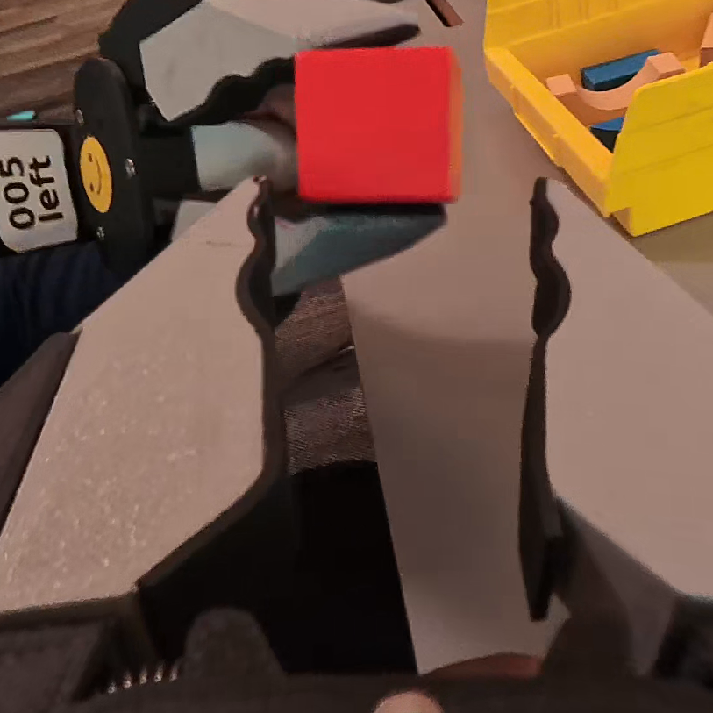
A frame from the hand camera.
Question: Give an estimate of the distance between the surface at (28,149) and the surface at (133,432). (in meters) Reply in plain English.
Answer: ~0.192 metres

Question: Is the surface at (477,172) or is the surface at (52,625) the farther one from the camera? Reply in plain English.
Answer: It's the surface at (477,172).

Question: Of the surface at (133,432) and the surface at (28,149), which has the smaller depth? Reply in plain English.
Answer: I'd say the surface at (133,432).

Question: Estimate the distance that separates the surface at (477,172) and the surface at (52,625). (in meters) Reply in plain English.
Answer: My estimate is 0.450 metres.

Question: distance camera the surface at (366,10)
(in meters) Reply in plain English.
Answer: The depth is 0.137 metres.

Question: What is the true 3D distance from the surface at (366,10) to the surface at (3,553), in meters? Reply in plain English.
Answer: ~0.117 metres

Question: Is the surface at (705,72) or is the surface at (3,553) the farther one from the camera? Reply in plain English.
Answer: That's the surface at (705,72).

